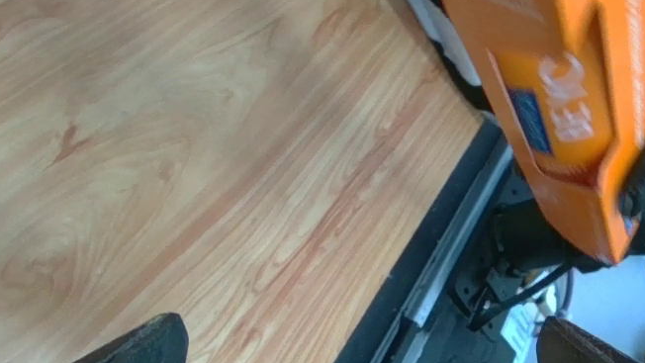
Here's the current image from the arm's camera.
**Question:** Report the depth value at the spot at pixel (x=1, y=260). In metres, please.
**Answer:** 0.30 metres

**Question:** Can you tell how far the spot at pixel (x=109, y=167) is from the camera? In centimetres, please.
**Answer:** 35 centimetres

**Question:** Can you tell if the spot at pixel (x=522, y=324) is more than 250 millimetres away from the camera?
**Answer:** yes

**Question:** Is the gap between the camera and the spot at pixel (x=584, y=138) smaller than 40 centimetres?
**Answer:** yes

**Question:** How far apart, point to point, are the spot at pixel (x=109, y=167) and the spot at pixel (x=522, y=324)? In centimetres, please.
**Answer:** 39 centimetres

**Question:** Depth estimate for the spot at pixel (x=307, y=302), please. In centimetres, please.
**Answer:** 41 centimetres

